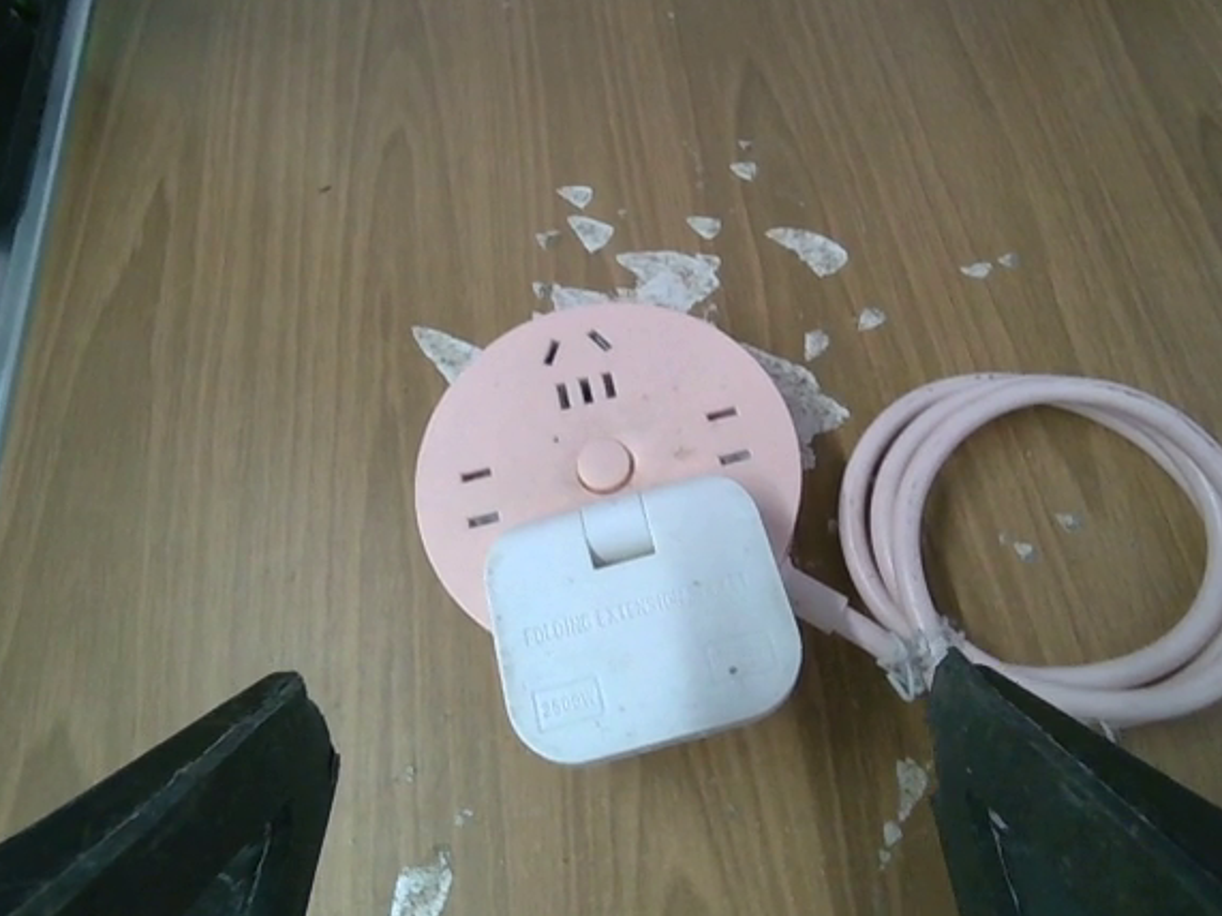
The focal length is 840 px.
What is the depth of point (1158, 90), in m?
0.286
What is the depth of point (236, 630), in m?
0.237
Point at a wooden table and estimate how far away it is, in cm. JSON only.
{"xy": [260, 234], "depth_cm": 29.7}
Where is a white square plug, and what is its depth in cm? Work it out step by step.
Location: (634, 630)
Edges: (499, 662), (779, 582)
Apparent size = √((779 − 499)² + (662 − 582)²) = 291 px
Real size ≈ 6.3 cm
Depth = focal length × real size ÷ apparent size = 840 × 6.3 ÷ 291 = 18.2 cm
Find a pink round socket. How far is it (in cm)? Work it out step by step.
Location: (581, 426)
Edges: (416, 491), (788, 409)
Apparent size = √((788 − 416)² + (491 − 409)²) = 381 px
Real size ≈ 9.9 cm
Depth = focal length × real size ÷ apparent size = 840 × 9.9 ÷ 381 = 21.8 cm
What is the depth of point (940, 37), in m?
0.306
